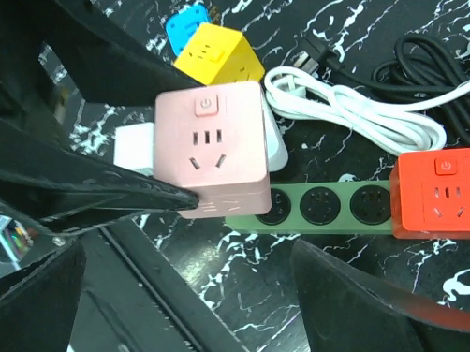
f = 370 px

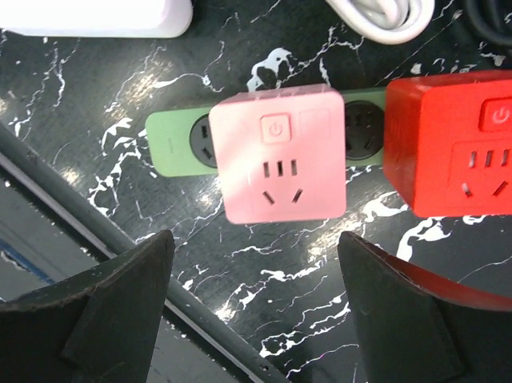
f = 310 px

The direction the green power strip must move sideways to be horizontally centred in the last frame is right.
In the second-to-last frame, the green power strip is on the right.
